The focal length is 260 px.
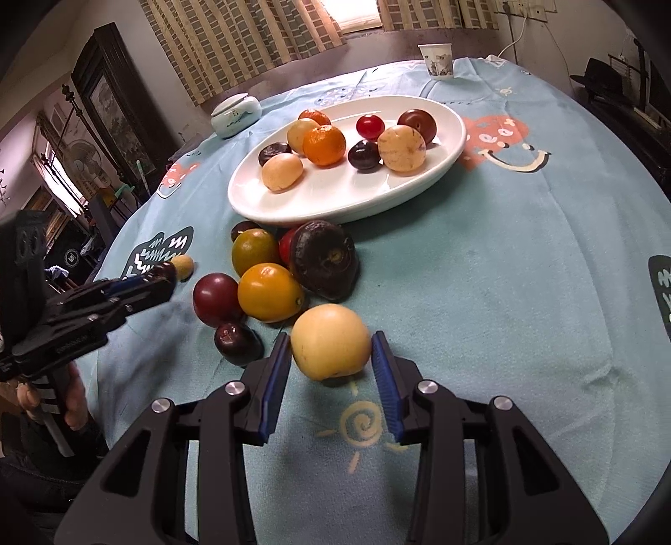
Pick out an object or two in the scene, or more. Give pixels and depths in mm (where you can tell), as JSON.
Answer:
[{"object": "cabinet", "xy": [113, 100]}, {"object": "yellow fruit", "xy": [331, 342], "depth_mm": 102}]

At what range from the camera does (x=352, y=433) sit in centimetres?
11.0

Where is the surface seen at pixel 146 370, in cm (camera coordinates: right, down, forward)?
(-17.1, 8.9, 18.0)

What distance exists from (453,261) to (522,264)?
0.157ft

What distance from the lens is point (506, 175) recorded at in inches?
6.94

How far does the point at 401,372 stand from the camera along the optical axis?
0.286 feet

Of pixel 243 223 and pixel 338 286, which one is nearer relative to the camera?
pixel 338 286

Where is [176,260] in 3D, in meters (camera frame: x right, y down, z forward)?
(-0.159, -0.014, 0.229)

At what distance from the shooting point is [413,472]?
0.288ft

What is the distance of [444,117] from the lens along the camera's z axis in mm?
220

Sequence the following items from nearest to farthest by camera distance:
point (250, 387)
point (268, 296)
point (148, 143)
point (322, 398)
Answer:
1. point (250, 387)
2. point (322, 398)
3. point (268, 296)
4. point (148, 143)

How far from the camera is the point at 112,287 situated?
0.149 meters

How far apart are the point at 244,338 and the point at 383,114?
1.016 feet

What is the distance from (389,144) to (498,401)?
0.642 ft

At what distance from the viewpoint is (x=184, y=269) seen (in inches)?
9.12

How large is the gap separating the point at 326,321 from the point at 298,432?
6.7 centimetres

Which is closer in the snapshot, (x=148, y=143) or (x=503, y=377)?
(x=503, y=377)

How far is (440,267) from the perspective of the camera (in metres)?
0.152
